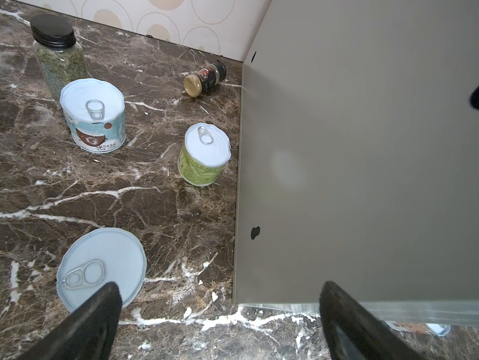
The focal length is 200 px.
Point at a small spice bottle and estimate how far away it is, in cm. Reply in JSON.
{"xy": [58, 53], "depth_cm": 25.1}
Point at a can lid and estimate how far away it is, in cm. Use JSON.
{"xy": [104, 256], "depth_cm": 19.7}
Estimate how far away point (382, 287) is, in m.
0.110
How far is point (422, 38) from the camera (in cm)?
12.0
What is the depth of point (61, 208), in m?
0.254
